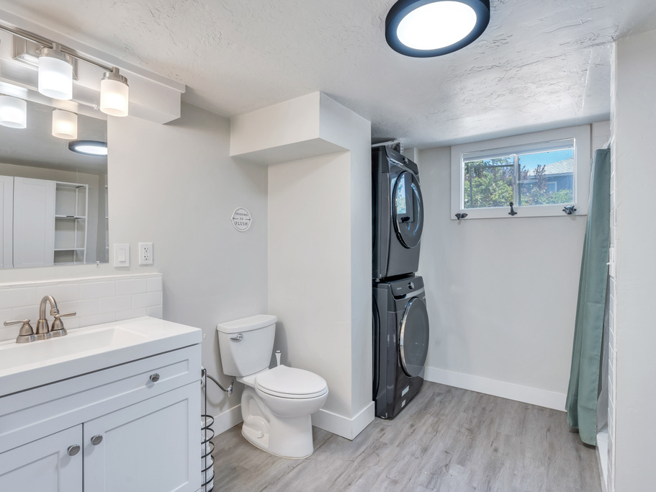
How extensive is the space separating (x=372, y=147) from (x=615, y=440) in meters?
2.40

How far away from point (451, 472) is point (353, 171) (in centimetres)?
190

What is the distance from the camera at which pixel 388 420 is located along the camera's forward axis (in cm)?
253

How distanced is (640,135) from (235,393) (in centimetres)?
267

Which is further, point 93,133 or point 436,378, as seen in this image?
point 436,378

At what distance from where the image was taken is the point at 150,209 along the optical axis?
79.0 inches

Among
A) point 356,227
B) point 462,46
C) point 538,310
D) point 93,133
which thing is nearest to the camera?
point 462,46

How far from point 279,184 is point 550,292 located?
230 centimetres

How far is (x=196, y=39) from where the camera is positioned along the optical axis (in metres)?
1.51

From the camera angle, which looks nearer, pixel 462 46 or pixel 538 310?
pixel 462 46

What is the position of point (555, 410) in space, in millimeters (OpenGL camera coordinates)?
(1771, -1276, -2657)

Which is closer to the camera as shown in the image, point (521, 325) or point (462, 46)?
point (462, 46)

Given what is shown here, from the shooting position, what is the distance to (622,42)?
1.42 metres

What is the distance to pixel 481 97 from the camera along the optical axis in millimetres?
2110

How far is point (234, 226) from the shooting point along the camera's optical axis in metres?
2.46

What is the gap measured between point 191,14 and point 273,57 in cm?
41

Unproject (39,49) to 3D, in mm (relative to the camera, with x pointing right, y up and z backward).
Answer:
(-1201, 821, -1467)

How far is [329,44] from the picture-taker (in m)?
1.54

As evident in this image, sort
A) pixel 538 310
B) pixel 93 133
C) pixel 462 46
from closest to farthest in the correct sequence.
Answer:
pixel 462 46 < pixel 93 133 < pixel 538 310

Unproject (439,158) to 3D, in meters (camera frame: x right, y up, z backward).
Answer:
(1.05, 0.82, -3.23)

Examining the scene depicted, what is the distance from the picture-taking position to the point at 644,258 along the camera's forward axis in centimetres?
137

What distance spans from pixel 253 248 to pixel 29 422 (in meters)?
1.63

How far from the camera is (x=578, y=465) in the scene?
1987mm
